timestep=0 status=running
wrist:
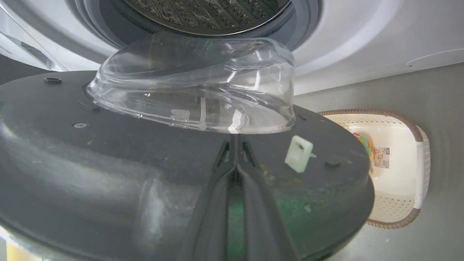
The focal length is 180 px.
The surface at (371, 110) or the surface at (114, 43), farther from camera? surface at (371, 110)
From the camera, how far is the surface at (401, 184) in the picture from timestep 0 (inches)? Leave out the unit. 16.1
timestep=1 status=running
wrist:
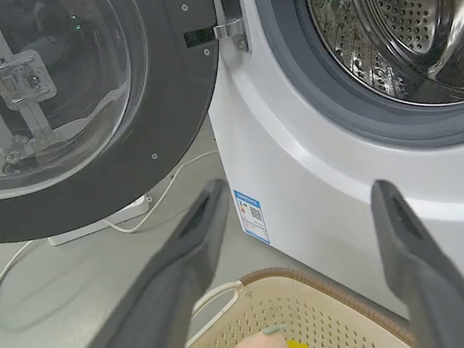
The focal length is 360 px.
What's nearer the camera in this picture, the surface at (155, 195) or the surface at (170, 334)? surface at (170, 334)
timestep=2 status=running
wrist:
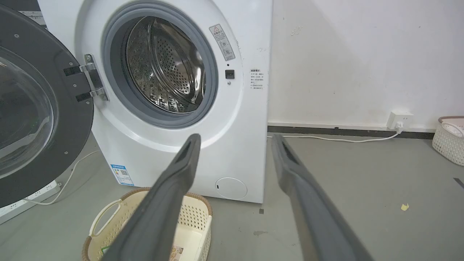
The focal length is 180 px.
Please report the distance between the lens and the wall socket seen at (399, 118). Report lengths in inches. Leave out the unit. 34.1
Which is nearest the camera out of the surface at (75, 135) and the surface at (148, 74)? surface at (75, 135)
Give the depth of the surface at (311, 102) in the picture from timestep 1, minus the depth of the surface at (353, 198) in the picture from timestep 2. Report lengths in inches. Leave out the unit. -8.3
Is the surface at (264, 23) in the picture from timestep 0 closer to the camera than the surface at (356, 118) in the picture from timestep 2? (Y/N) Y
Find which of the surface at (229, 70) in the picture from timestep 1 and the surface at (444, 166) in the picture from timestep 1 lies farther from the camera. surface at (229, 70) in the picture from timestep 1
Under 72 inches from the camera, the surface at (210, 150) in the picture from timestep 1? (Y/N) Y
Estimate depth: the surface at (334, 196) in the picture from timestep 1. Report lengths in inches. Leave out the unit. 18.4
